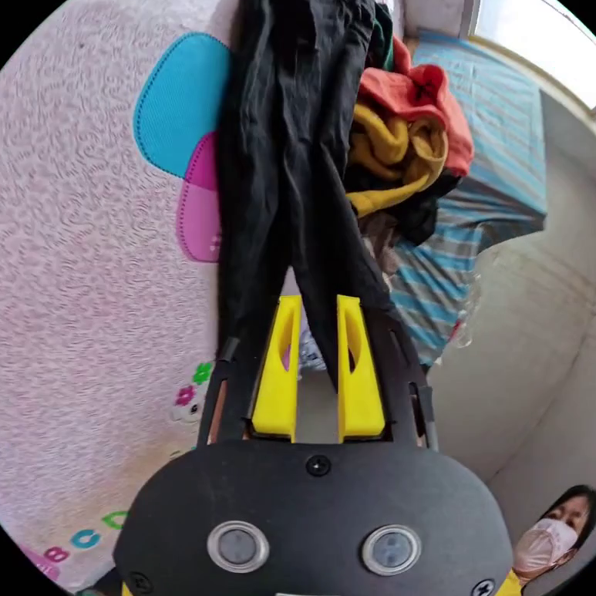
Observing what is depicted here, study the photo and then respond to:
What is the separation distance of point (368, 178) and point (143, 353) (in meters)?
0.44

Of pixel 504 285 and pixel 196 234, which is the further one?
pixel 504 285

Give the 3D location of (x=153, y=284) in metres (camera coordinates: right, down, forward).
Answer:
(-0.111, -0.011, 0.146)

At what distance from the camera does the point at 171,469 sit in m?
0.04

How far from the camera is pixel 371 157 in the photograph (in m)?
0.35

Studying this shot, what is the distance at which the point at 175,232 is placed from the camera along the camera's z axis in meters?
0.15

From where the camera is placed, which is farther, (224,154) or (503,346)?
(503,346)

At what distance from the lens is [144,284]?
0.14m

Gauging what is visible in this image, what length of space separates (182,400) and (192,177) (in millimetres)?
221

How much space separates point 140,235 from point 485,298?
5.881ft

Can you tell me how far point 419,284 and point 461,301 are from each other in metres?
0.23

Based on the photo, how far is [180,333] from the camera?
18.9 centimetres

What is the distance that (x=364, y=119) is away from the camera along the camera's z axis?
281mm

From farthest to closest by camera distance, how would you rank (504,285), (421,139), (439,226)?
(504,285), (439,226), (421,139)

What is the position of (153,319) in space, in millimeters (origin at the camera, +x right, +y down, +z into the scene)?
(-119, 17, 155)

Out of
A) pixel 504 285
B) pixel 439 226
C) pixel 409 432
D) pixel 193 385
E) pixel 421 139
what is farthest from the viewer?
pixel 504 285

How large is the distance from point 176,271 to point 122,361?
0.09 metres

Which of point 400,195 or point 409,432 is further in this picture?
point 400,195

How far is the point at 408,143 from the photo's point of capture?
1.044 feet

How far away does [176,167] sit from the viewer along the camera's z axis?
0.407 feet

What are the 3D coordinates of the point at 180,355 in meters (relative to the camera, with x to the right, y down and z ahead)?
(-0.119, 0.057, 0.195)

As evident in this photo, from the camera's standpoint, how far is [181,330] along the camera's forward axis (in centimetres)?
18.9

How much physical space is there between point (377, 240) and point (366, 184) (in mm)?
376
